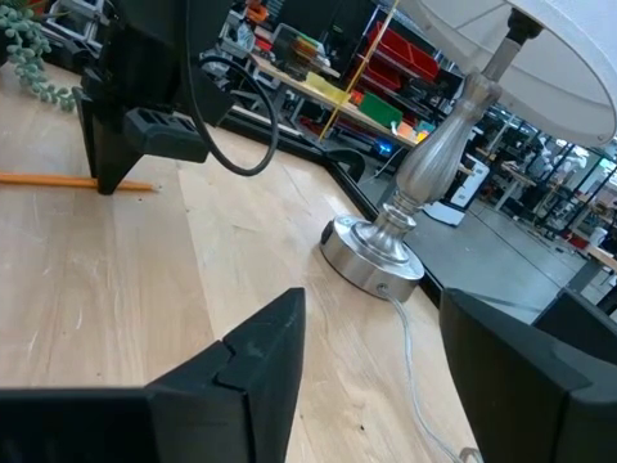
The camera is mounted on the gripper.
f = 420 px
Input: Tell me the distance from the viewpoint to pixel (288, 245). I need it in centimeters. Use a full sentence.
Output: From where the picture was taken, pixel (288, 245) is about 45.4 centimeters away.
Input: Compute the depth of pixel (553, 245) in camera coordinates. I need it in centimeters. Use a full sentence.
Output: The z-distance from the camera to pixel (553, 245) is 470.1 centimeters.
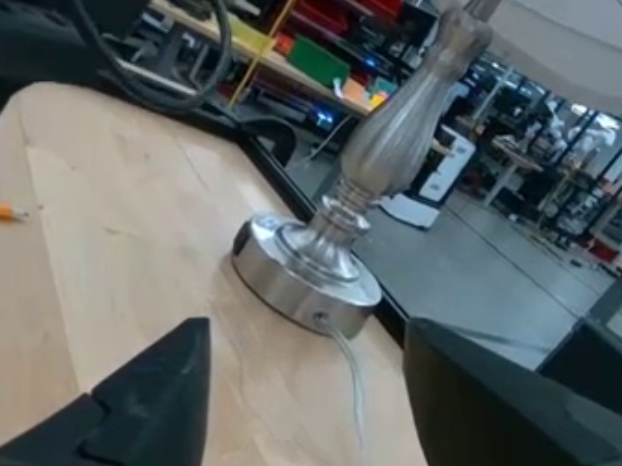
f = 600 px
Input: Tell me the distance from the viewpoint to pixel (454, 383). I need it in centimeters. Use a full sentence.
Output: From where the picture was taken, pixel (454, 383) is about 8.5 centimeters away.
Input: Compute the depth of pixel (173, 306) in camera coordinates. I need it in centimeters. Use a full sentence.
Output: The z-distance from the camera to pixel (173, 306) is 37.7 centimeters.
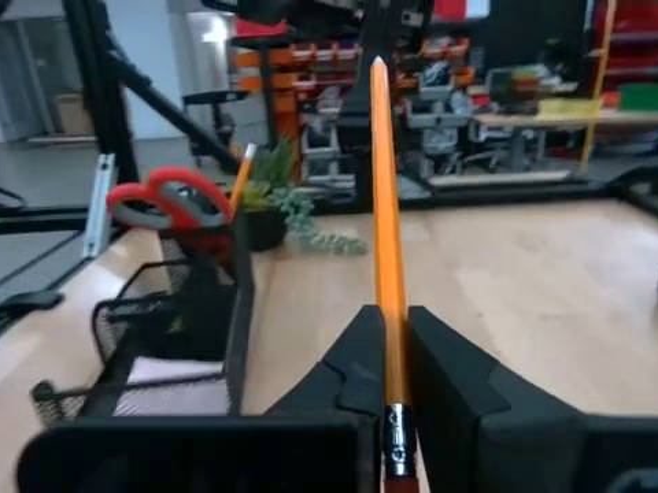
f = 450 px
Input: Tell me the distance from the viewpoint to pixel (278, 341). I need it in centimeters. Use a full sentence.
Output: From where the picture was taken, pixel (278, 341) is about 35.8 centimeters away.
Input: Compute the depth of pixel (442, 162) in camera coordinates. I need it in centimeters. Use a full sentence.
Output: The z-distance from the camera to pixel (442, 162) is 216.1 centimeters.
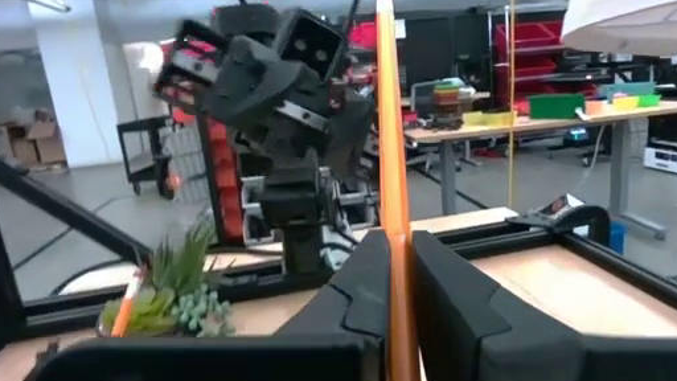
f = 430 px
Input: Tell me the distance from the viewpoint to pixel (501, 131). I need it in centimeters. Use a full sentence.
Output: From where the picture was taken, pixel (501, 131) is about 208.9 centimeters away.
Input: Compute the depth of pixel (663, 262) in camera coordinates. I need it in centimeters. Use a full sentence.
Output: The z-distance from the camera to pixel (663, 262) is 208.7 centimeters.
